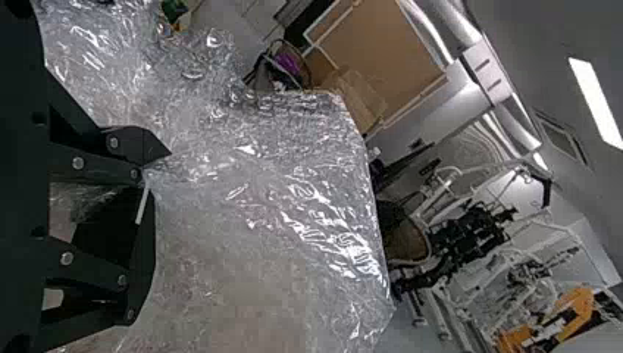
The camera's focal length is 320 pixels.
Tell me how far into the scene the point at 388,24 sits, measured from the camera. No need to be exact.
Estimated at 128 in.
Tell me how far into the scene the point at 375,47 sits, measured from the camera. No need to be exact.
Estimated at 133 in.
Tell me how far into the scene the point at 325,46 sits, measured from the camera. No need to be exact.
Estimated at 133 in.
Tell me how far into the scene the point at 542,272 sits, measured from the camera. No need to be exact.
Estimated at 131 in.
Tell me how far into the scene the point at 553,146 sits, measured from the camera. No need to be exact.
Estimated at 196 in.
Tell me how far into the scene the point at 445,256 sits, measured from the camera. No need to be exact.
Estimated at 120 in.
